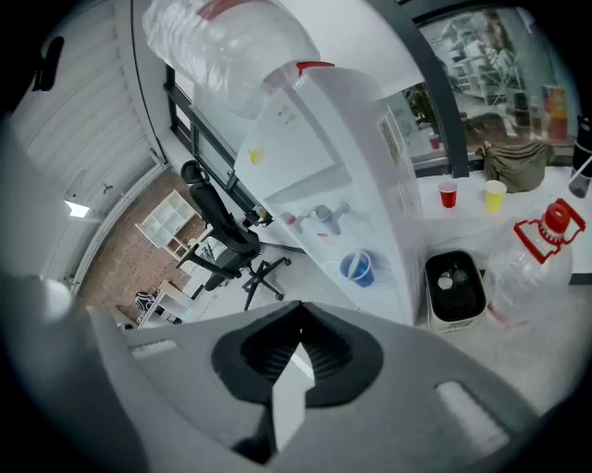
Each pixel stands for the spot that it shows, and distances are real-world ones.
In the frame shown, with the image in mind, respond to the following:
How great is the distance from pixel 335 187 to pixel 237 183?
2250 mm

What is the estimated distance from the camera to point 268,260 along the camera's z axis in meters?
1.729

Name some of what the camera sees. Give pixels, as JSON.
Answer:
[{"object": "yellow cup", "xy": [496, 195]}, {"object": "red cup", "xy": [449, 195]}]

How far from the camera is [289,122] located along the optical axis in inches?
5.38

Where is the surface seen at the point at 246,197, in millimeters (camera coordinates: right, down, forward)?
(-908, -643, 2300)

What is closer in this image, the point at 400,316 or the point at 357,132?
the point at 357,132

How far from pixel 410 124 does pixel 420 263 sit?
1.922 ft

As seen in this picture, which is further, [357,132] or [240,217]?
[240,217]

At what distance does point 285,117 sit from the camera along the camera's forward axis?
0.438ft

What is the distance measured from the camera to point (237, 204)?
7.676ft

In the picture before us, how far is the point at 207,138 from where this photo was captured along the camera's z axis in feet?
4.054

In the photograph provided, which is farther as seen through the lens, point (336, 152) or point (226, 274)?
point (226, 274)

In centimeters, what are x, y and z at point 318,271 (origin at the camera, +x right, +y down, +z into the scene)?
(15.9, 29.8, 110.4)

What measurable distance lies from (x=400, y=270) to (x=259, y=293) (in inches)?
55.49

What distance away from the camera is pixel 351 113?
0.374 feet

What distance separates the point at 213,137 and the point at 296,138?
176.4cm

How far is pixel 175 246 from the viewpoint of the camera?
2.397 m

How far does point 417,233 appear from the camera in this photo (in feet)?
0.989
